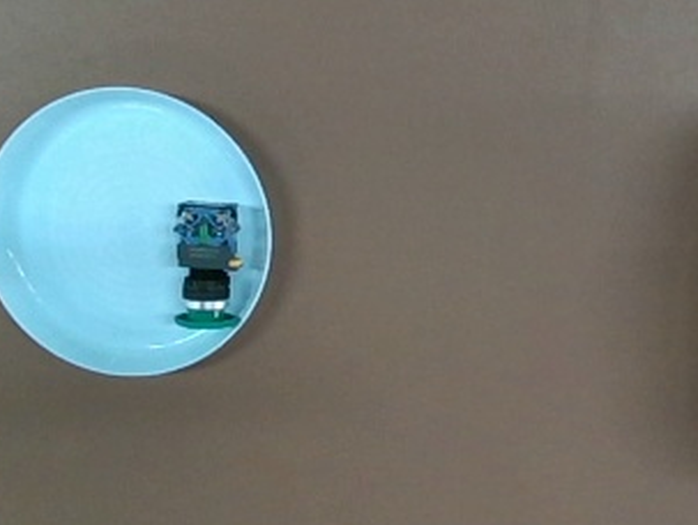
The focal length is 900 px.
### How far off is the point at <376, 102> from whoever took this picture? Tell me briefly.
Depth: 56.2 centimeters.

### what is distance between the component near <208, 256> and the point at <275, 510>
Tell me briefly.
Roughly 18.6 centimeters.

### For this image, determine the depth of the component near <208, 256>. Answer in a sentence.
The component near <208, 256> sits about 55.8 centimeters away.

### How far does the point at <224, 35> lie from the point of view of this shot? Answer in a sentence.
I'd estimate 56.2 centimeters.

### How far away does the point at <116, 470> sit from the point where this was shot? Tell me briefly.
62.1 centimeters.

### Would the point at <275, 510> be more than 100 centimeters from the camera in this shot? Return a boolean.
False

